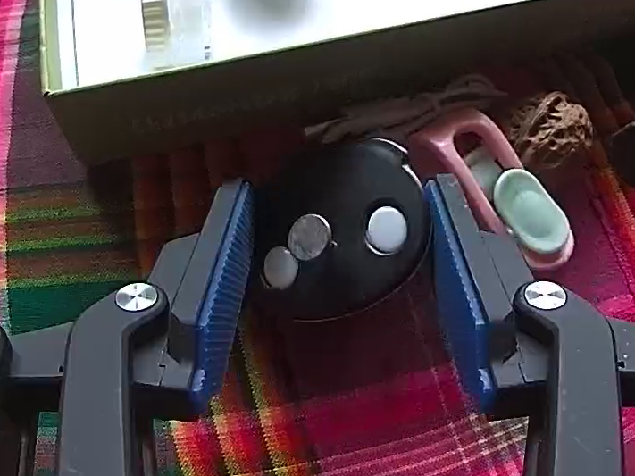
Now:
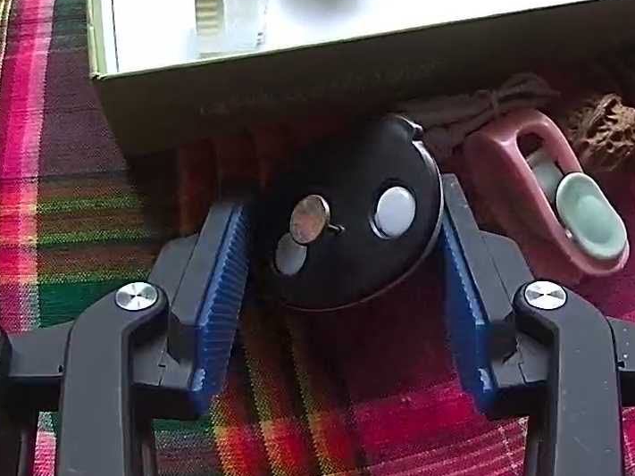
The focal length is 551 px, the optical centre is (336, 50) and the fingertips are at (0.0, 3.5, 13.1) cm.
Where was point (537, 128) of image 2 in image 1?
[475, 127]
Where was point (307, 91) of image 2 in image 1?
[257, 100]
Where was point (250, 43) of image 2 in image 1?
[197, 56]
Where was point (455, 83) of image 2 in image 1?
[400, 86]
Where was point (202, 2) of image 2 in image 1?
[150, 19]
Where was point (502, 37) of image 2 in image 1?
[452, 38]
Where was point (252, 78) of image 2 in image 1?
[201, 89]
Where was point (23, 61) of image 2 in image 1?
out of view
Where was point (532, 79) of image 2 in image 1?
[477, 80]
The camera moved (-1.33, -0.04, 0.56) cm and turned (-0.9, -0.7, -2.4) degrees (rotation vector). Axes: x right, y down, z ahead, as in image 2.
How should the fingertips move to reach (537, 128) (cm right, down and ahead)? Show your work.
Same point in image 1: (475, 127)
Lens distortion: too large to triangulate
Depth ≈ 12.6 cm
Right of the camera ≈ 4.8 cm
Down from the camera ≈ 1.9 cm
From the fingertips = (right, down, depth) - fingertips = (4.8, 1.9, 12.6) - (0.0, 3.5, 13.1) = (4.8, -1.6, -0.5) cm
Is that point where the fingertips would close? maybe
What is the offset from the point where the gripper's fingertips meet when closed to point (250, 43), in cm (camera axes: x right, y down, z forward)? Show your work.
Same point in image 1: (197, 56)
Lens distortion: small
Corrected for the turn = (197, 56) rotated by (0.9, 0.7, 2.4) degrees = (204, 42)
Disparity in x = 204 - 250 = -46 px
Pixels from centre = 204 - 336 = -132 px
Depth = (focal length · move right - pixels from centre · move ahead) / disparity = (551 · (-1.33) - (-132) · 0.56) / (-46) = (-732.83 - (-73.92)) / (-46) = -658.91 / (-46) = 14.3 cm
Right of the camera = (x - centre x) · depth / focal length = (250 - 336) · 14.3 / 551 = -2.2 cm
Down from the camera = (y - centre y) · depth / focal length = (43 - 50) · 14.3 / 551 = -0.2 cm
From the fingertips = (right, down, depth) - fingertips = (-2.2, -0.2, 14.3) - (0.0, 3.5, 13.1) = (-2.2, -3.7, 1.2) cm
Is that point where the fingertips would close? no
